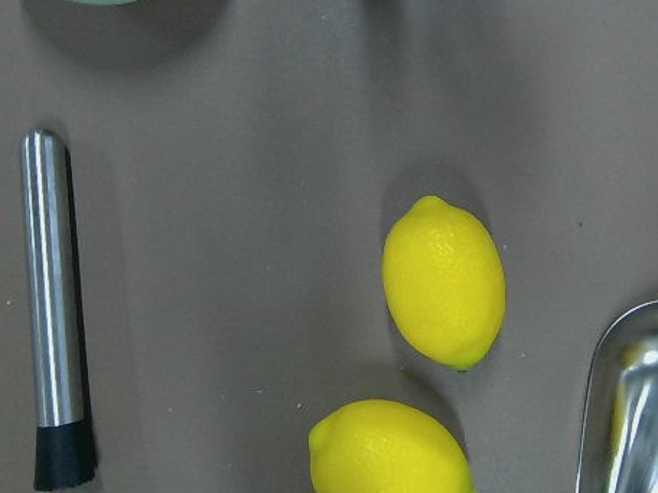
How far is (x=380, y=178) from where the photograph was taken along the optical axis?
0.394 m

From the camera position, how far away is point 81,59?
0.419 m

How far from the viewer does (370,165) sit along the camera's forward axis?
1.297ft

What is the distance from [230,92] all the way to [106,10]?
0.310 feet

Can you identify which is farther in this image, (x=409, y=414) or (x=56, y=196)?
(x=56, y=196)

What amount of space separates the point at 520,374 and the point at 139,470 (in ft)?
0.758

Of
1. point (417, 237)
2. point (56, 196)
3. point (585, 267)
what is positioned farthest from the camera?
point (56, 196)

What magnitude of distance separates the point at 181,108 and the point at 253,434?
200mm

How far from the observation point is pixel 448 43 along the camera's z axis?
1.282ft

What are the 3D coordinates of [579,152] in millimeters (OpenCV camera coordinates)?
(146, -55, 380)

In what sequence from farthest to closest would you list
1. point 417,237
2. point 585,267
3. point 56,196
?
point 56,196, point 585,267, point 417,237

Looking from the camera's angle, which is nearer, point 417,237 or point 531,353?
point 417,237

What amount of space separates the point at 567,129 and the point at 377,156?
0.372 feet

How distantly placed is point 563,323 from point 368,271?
0.383 ft

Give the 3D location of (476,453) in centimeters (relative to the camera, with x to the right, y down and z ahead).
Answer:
(8.5, 11.9, 38.4)

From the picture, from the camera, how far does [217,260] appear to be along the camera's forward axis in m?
0.406

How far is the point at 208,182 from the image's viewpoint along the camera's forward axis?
408mm

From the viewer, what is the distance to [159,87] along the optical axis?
0.413m

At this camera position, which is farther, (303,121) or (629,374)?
(303,121)

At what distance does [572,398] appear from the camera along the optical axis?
14.88 inches

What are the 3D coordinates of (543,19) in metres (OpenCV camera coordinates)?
(0.127, -0.135, 0.384)

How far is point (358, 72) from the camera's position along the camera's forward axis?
39.7cm

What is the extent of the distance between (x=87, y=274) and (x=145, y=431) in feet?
0.329
